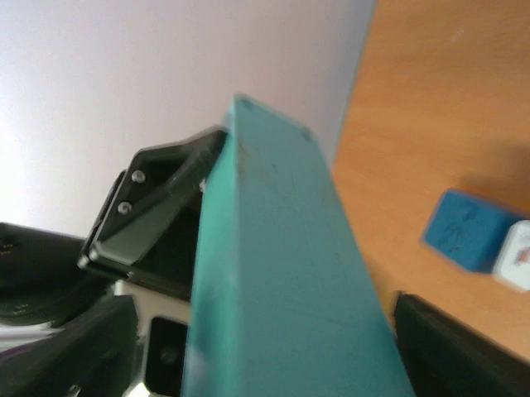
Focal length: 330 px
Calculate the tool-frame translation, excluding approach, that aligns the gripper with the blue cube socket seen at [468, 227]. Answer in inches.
The gripper should go 6.9in to the right and 2.9in down.
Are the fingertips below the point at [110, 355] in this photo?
No.
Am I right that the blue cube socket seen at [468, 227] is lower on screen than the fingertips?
No.
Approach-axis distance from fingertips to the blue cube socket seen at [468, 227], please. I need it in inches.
That'd be 6.7in.
